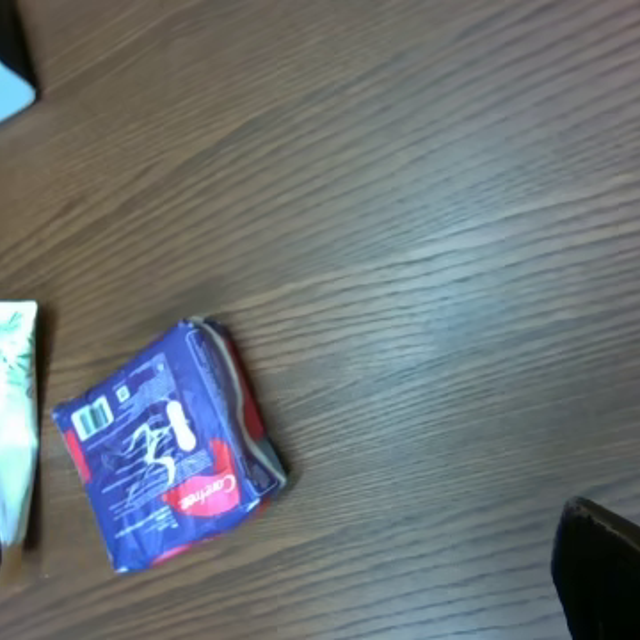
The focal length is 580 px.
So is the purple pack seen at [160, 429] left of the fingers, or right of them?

Left.

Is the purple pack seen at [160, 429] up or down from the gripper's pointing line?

Down.

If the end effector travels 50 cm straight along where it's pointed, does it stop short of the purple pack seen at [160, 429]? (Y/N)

N.

